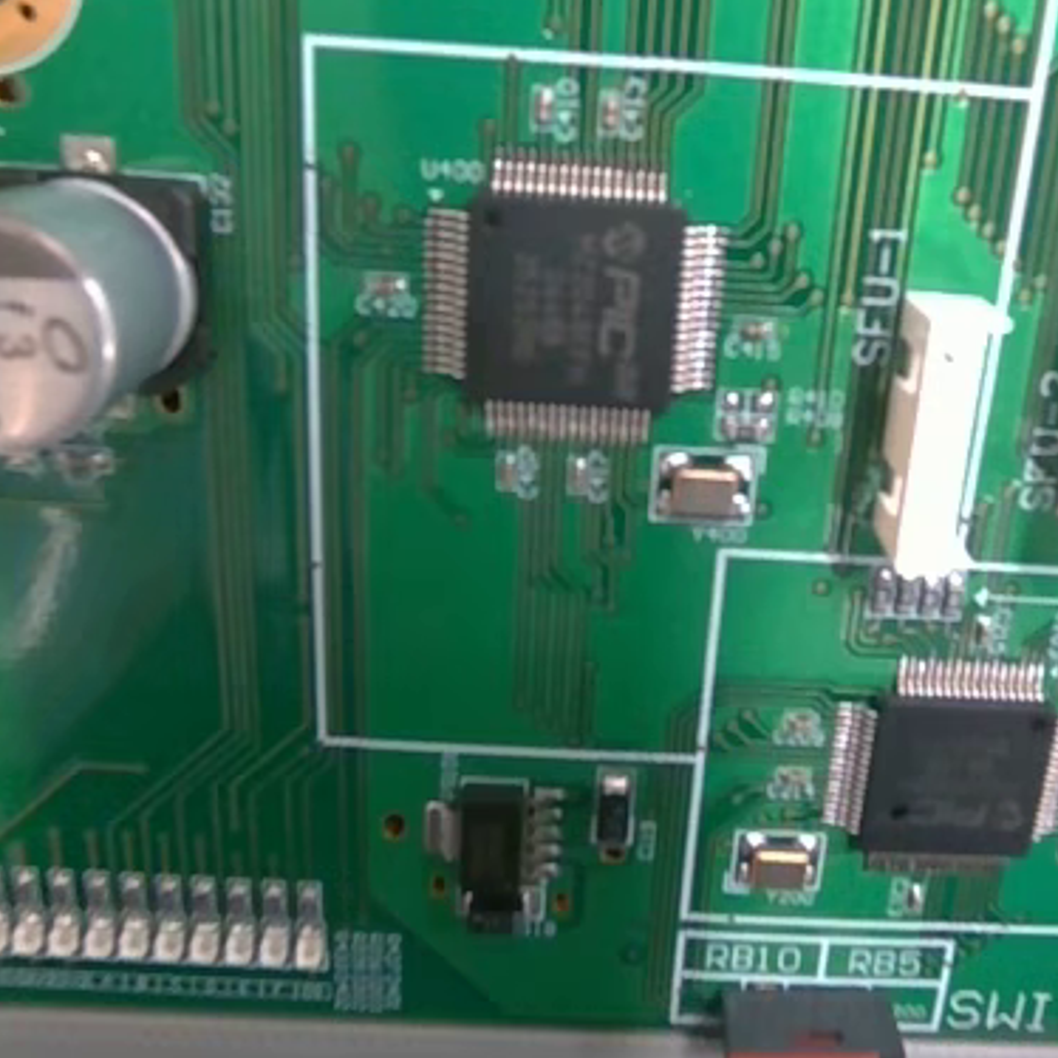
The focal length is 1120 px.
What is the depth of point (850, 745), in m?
0.061
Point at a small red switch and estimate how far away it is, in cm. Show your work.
Pixel: (816, 1050)
Endpoints: (725, 1049), (903, 1049)
Apparent size = 903 - 725 = 178 px
Actual size: about 1.0 cm
Distance = focal length * actual size / apparent size = 1120 * 1.0 / 178 = 6.3 cm
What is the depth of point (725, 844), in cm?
6.3
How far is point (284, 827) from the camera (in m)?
0.062
